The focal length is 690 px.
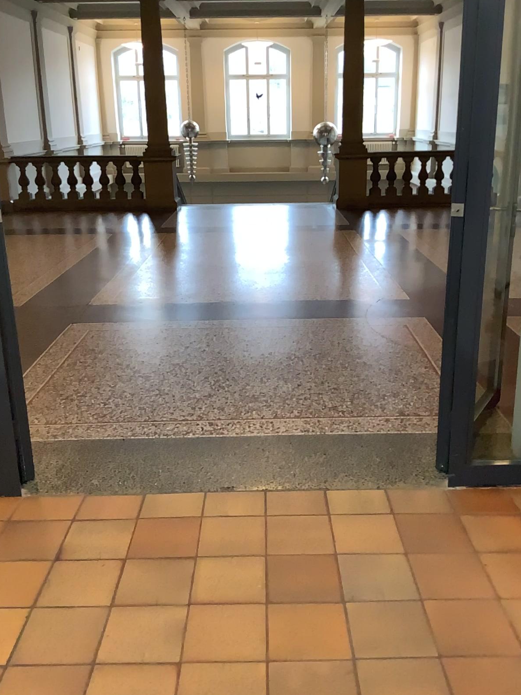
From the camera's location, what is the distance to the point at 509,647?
2.10 m

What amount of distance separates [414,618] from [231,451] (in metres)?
1.32

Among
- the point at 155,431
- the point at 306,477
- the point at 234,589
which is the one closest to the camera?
the point at 234,589

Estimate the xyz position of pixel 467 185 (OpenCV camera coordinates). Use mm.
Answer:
(782, -611, 2590)

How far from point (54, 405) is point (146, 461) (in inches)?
36.0

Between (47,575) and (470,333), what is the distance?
1797mm

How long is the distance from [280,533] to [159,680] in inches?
31.3

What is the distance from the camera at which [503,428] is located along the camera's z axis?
3238 millimetres

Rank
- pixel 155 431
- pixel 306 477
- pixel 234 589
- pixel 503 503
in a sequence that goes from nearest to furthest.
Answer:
1. pixel 234 589
2. pixel 503 503
3. pixel 306 477
4. pixel 155 431

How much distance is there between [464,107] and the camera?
2.53 m

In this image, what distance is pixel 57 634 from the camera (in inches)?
86.1

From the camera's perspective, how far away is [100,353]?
184 inches

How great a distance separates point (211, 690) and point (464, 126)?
208cm

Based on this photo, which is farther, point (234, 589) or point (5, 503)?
point (5, 503)

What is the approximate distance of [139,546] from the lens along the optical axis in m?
2.61

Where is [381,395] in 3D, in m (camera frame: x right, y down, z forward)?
(0.69, 0.27, 3.96)

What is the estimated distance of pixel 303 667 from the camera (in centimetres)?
205

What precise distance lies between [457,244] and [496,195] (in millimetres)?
237

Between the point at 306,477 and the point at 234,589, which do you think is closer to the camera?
the point at 234,589

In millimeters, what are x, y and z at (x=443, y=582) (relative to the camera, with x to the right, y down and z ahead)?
(623, 795, 2385)

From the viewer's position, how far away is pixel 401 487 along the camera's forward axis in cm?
299

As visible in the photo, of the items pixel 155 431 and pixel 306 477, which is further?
pixel 155 431

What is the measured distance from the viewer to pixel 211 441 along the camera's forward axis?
3.43 metres
